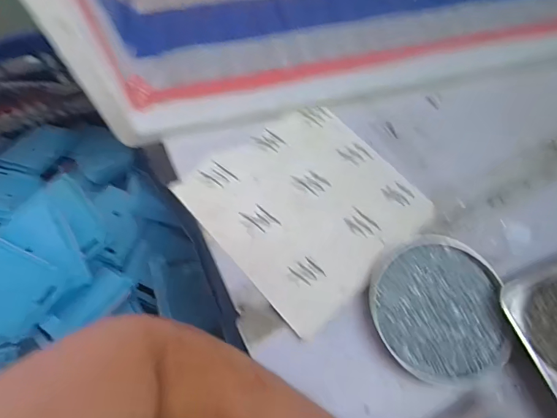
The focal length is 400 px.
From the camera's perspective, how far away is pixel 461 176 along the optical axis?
0.46 meters

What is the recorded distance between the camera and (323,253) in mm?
418

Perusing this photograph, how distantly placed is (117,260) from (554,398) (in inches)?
27.99

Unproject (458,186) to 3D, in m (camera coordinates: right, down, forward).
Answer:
(0.211, -0.026, 0.454)

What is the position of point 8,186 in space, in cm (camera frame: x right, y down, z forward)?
(-61.7, -5.4, 94.2)

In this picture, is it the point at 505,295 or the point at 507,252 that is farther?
the point at 507,252

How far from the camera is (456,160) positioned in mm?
469

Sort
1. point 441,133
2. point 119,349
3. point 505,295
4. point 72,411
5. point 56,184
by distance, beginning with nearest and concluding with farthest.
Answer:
1. point 72,411
2. point 119,349
3. point 505,295
4. point 441,133
5. point 56,184

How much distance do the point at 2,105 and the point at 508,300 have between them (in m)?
1.17

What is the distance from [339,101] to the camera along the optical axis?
0.50m

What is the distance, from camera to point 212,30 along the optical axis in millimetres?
519

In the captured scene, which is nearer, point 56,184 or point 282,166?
point 282,166

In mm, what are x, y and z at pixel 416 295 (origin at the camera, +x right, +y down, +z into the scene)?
(140, 87, 397)

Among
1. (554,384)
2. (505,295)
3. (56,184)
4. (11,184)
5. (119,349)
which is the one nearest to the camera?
(119,349)

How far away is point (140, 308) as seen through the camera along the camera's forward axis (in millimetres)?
726

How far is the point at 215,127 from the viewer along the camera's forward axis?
0.47m

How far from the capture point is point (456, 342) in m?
0.38

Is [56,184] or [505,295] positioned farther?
[56,184]

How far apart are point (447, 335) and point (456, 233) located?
0.11m

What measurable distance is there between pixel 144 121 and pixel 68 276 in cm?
40.3

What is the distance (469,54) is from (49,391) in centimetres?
56.0

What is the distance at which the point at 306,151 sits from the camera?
1.541ft

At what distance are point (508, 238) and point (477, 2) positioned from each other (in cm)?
34.0
